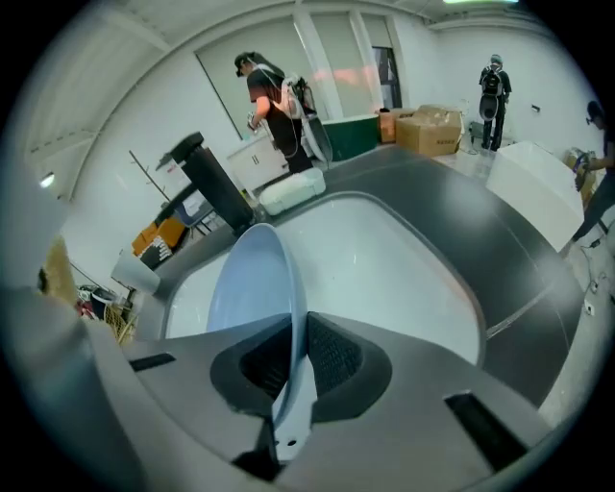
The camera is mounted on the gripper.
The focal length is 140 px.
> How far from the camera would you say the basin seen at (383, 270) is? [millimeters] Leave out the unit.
157
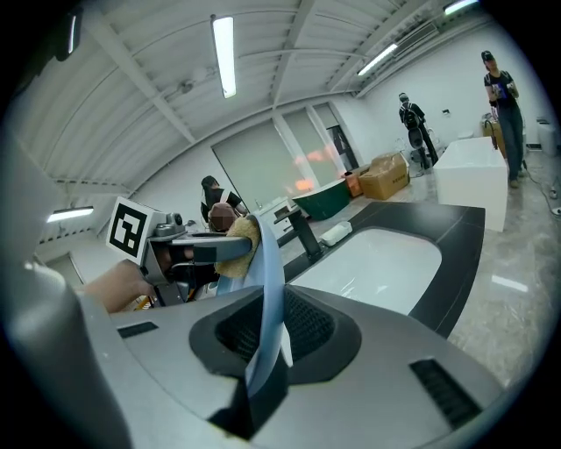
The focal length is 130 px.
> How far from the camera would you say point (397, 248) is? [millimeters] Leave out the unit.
304
